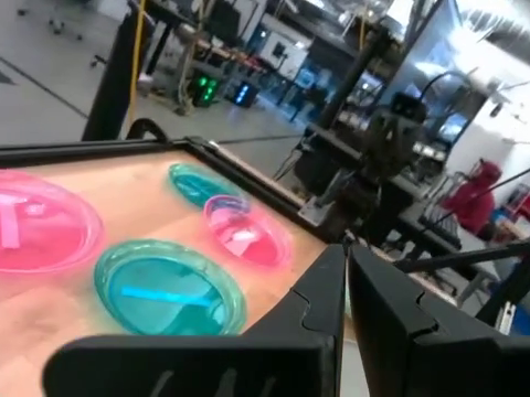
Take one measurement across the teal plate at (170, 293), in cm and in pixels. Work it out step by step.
Physical size ≈ 15.5 cm
Opposite edges: (96, 287), (237, 287)
Apparent size = 237 - 96 = 141 px
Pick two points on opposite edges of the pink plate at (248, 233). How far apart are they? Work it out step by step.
Physical size ≈ 16.0 cm
Opposite edges: (205, 204), (289, 260)
Apparent size = sqrt((289 - 205)^2 + (260 - 204)^2) = 101 px
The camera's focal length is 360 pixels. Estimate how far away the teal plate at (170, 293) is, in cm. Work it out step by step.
Distance = focal length * physical size / apparent size = 360 * 15.5 / 141 = 39.6 cm
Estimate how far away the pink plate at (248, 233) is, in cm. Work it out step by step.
Distance = focal length * physical size / apparent size = 360 * 16.0 / 101 = 57.0 cm
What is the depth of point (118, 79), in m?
1.48
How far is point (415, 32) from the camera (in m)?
1.19
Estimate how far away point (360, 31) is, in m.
4.52
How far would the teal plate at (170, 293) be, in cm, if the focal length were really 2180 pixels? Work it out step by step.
Distance = focal length * physical size / apparent size = 2180 * 15.5 / 141 = 239.6 cm
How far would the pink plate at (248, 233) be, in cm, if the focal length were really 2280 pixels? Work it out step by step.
Distance = focal length * physical size / apparent size = 2280 * 16.0 / 101 = 361.2 cm
